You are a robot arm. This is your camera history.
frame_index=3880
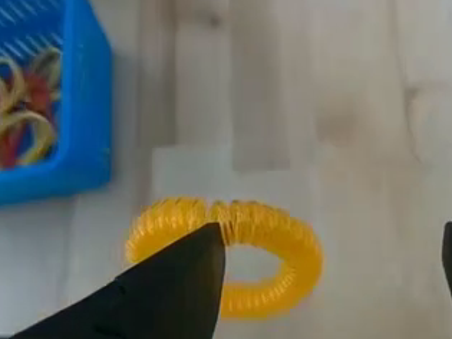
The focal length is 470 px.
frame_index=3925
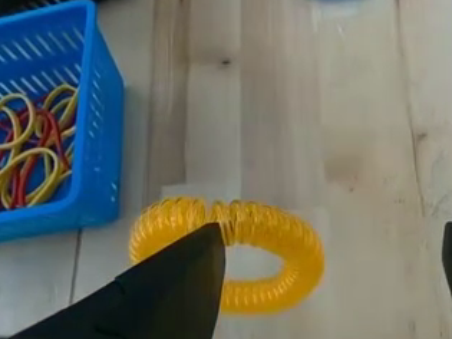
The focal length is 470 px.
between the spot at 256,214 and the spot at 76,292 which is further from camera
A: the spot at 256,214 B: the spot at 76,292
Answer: B
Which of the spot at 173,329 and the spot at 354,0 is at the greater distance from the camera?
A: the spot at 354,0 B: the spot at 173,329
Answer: A
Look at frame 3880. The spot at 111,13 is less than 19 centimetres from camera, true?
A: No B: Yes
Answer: A
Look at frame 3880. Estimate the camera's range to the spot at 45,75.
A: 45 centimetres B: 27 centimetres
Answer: B
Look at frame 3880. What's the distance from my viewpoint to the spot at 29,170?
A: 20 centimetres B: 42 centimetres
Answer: A
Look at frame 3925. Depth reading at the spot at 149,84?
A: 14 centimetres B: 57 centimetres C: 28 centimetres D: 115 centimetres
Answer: C
